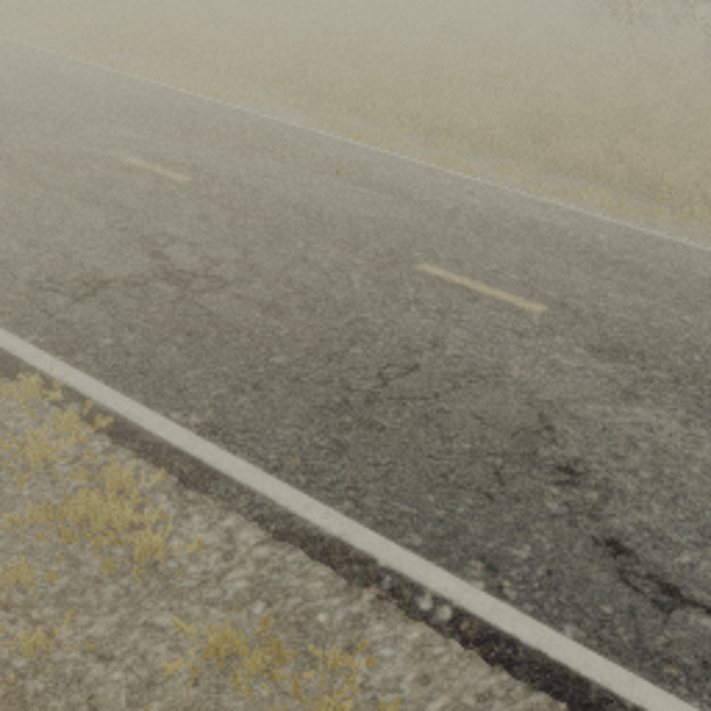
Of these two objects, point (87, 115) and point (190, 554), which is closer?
point (190, 554)

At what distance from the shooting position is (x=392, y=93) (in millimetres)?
17026

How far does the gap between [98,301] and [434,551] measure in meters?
4.27

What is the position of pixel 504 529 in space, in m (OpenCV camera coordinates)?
(0.93, 1.09, 5.36)

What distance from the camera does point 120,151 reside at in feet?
40.2

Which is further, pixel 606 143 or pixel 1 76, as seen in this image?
pixel 1 76

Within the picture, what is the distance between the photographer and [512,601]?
4805 mm

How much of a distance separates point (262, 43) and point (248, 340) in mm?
13776

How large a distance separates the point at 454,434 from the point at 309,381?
128 centimetres

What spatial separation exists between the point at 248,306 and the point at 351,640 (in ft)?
13.2

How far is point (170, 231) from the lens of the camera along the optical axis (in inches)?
382

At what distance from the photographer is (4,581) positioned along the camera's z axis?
5.17 m

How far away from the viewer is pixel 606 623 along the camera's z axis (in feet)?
15.2

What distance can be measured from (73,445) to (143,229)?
3.80m

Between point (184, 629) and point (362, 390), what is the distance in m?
2.61

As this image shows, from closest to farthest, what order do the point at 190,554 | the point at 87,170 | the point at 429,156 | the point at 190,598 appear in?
the point at 190,598, the point at 190,554, the point at 87,170, the point at 429,156

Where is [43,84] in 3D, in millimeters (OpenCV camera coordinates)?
(-4729, -4067, 15494)

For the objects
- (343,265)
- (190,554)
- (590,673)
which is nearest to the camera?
(590,673)

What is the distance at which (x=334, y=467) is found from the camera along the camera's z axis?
596 cm

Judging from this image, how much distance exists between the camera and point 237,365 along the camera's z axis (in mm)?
7193

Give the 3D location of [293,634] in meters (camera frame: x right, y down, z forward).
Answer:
(-0.33, 1.54, 4.79)

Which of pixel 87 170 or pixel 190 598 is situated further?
pixel 87 170

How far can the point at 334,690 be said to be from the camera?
4150mm
